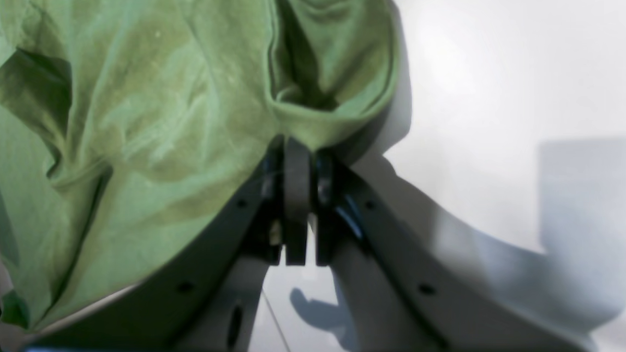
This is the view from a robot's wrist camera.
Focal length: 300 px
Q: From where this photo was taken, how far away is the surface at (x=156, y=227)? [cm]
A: 18.3 cm
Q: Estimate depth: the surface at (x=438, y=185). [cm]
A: 10.2 cm
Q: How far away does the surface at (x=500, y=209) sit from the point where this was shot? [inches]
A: 3.7 in
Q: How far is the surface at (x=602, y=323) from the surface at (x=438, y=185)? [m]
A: 0.057 m
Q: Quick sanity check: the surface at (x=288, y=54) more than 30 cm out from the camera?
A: nope
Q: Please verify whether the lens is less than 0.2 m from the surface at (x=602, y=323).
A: yep
